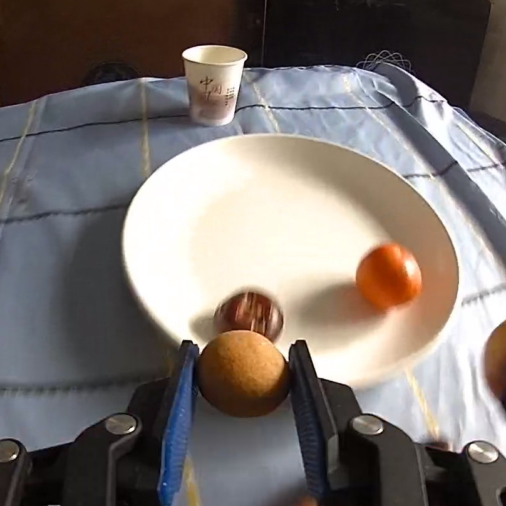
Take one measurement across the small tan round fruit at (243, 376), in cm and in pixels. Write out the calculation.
Real size ≈ 2.7 cm
Endpoints: (243, 330), (243, 416)
Size in pixels = 416 - 330 = 86 px
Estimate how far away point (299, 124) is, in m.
0.458
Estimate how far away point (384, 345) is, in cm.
24.2
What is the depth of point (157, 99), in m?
0.473
